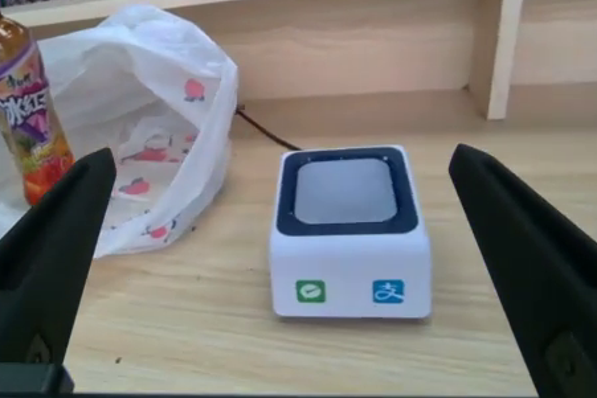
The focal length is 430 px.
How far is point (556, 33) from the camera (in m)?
0.523
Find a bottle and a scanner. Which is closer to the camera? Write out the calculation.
Bottle: at (17, 93), depth ~ 39.2 cm
Scanner: at (351, 233), depth ~ 26.1 cm
Comparison: 26.1 < 39.2
Answer: scanner
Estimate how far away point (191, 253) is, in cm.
37.2
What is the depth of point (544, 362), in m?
0.082
